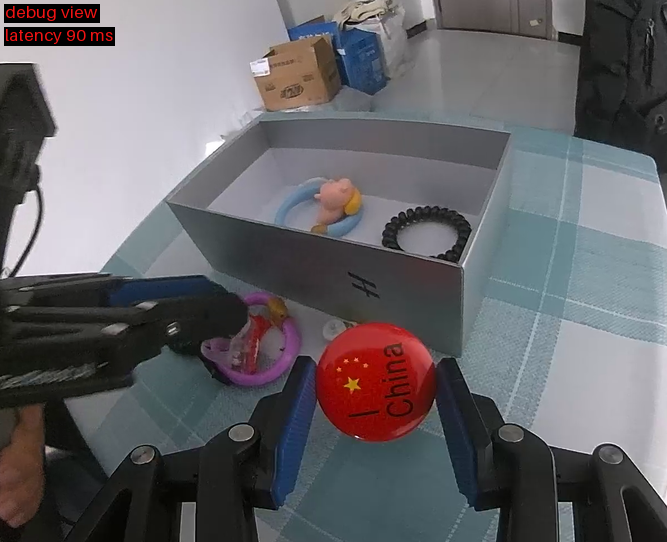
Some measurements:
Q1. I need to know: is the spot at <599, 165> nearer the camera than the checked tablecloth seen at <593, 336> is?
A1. No

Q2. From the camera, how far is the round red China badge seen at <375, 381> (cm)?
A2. 11.2

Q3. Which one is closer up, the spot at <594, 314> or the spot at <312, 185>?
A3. spot at <594, 314>

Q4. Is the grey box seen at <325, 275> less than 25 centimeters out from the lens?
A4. Yes

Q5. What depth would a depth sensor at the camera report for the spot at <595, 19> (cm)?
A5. 23.3

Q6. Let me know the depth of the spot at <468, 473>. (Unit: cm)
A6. 6.6

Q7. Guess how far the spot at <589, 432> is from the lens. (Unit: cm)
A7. 10.2

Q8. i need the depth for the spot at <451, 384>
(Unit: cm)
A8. 9.6

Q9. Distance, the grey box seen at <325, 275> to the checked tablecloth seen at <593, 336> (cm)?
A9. 13.2

